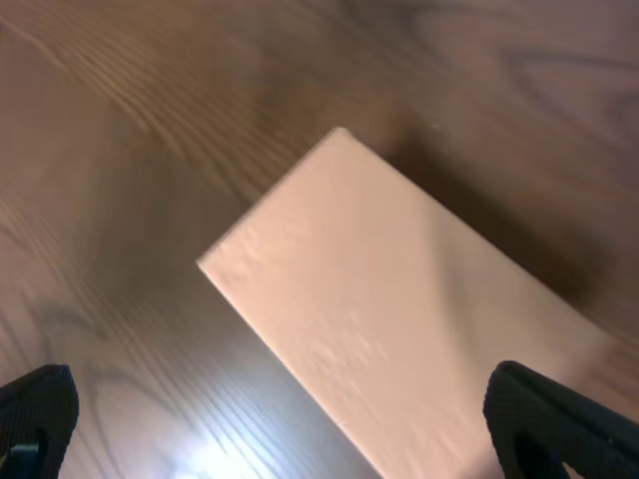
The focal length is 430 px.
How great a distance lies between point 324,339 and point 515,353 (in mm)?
103

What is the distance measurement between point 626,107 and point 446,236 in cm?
22.9

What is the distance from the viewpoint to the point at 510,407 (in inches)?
3.54

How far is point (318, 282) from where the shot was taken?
10.50 inches

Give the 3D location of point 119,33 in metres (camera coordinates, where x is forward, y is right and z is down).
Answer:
(0.503, -0.245, -0.252)

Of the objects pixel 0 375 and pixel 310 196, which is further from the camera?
pixel 0 375

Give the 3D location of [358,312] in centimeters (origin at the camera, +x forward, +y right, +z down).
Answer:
(25.8, 2.2, 4.3)

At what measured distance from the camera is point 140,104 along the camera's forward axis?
46.6 centimetres

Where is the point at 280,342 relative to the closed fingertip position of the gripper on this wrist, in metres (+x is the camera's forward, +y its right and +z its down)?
(0.167, -0.015, 0.028)

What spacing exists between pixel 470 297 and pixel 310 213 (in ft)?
0.35

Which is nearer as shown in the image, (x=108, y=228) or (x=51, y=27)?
(x=108, y=228)

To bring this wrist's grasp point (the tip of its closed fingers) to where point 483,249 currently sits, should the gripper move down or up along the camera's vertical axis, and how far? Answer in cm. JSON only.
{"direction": "up", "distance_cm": 2.9}

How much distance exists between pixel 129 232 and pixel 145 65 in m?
0.20

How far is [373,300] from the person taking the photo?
10.18 inches

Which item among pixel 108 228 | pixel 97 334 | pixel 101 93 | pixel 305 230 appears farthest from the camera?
pixel 101 93

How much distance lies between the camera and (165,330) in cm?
38.6

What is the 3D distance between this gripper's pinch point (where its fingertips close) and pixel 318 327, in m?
0.17

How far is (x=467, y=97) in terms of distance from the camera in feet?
1.30

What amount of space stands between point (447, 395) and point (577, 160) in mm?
239

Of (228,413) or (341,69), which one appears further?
(341,69)

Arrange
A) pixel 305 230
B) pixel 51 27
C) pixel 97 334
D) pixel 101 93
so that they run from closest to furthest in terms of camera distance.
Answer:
1. pixel 305 230
2. pixel 97 334
3. pixel 101 93
4. pixel 51 27

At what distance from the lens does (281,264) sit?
274 millimetres

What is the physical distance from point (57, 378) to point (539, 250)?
0.35 meters

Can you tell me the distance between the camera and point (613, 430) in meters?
0.07

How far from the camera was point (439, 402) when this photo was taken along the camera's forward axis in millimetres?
238

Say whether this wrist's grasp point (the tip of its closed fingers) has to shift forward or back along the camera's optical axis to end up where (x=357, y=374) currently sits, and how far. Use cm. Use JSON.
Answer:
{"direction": "forward", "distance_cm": 15.5}

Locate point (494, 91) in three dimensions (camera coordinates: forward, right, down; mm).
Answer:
(395, 153, -131)
